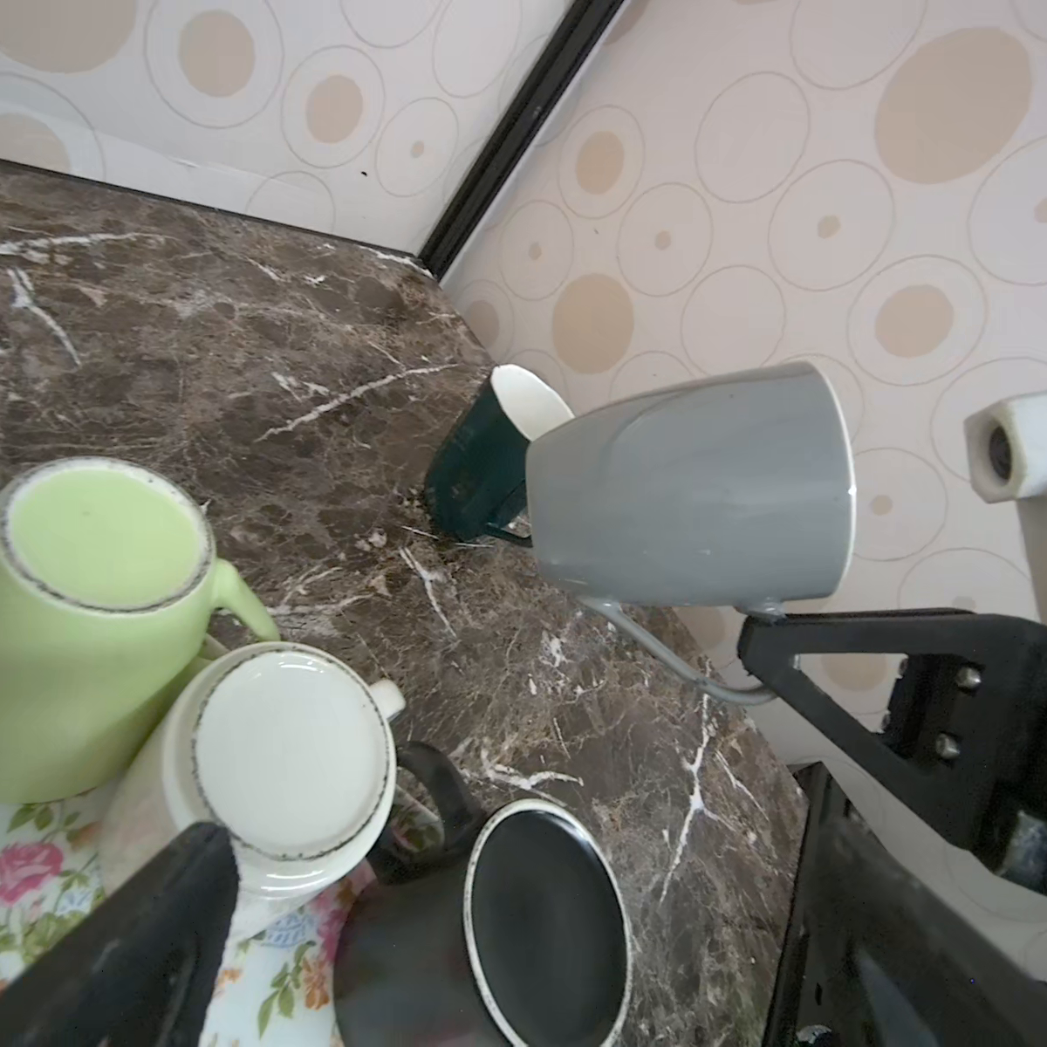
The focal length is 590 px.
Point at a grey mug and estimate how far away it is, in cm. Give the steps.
Position in the image: (691, 492)
Endpoints: (545, 575), (854, 518)
Size in pixels = √((854 − 545)² + (575 − 518)²) = 314 px
Physical size ≈ 10.1 cm
Depth = focal length × physical size / size in pixels = 590 × 10.1 / 314 = 19.0 cm
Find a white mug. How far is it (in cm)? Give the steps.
Position in the image: (272, 754)
Endpoints: (143, 747), (384, 825)
Size in pixels = √((384 − 143)² + (825 − 747)²) = 253 px
Physical size ≈ 8.2 cm
Depth = focal length × physical size / size in pixels = 590 × 8.2 / 253 = 19.1 cm
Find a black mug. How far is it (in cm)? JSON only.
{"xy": [487, 928], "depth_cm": 19.7}
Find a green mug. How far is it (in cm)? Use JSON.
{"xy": [80, 591], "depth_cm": 16.6}
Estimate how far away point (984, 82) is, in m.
0.471
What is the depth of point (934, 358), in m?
0.523
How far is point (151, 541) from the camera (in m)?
0.188
